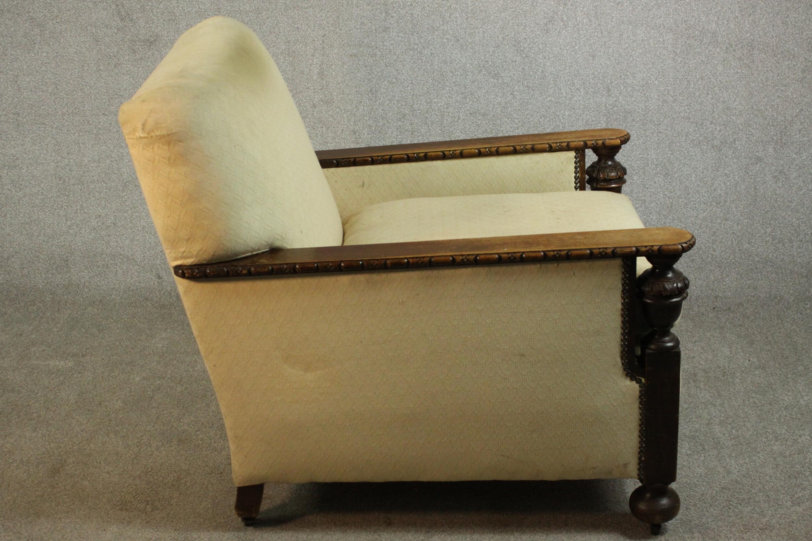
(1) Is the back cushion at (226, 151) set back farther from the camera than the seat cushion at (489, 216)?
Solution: no
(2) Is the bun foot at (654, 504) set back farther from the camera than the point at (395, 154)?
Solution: no
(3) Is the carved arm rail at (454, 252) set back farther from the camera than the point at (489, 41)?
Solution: no
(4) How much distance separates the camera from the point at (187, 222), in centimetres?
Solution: 179.5
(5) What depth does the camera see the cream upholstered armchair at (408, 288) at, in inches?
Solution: 72.5
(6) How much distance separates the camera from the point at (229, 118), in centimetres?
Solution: 183.6
